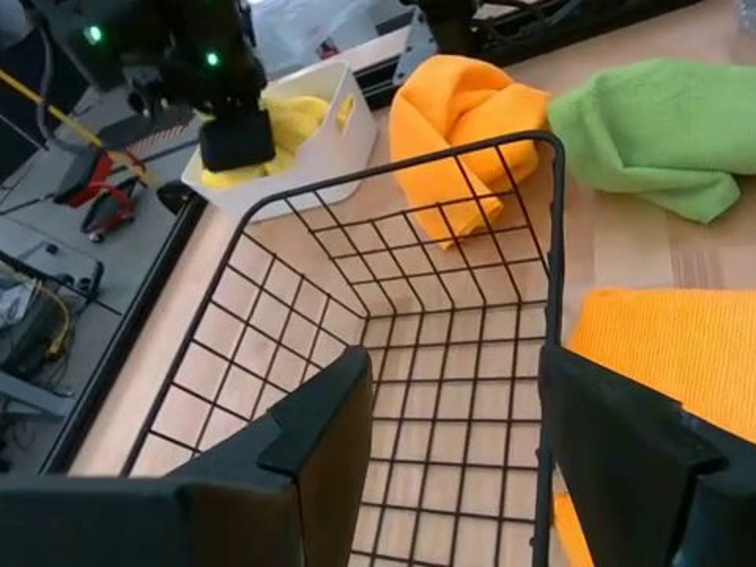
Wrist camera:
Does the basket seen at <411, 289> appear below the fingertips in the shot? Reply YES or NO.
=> NO.
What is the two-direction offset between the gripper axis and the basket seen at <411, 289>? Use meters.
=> left 0.008; down 0.081
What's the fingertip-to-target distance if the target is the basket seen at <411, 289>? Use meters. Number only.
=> 0.292
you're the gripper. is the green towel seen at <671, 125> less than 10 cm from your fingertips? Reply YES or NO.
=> NO.
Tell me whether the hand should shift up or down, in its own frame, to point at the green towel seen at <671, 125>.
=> up
